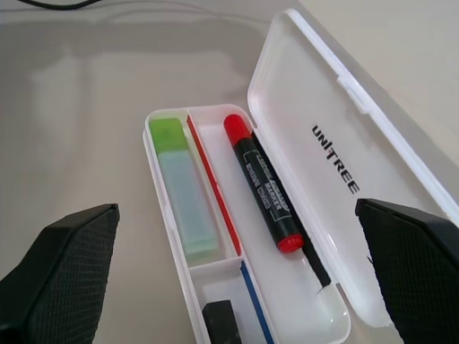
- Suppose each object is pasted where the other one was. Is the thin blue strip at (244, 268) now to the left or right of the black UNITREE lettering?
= right
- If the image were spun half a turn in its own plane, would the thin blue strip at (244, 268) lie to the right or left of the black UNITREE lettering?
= right
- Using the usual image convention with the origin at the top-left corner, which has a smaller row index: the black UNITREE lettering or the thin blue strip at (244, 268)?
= the black UNITREE lettering
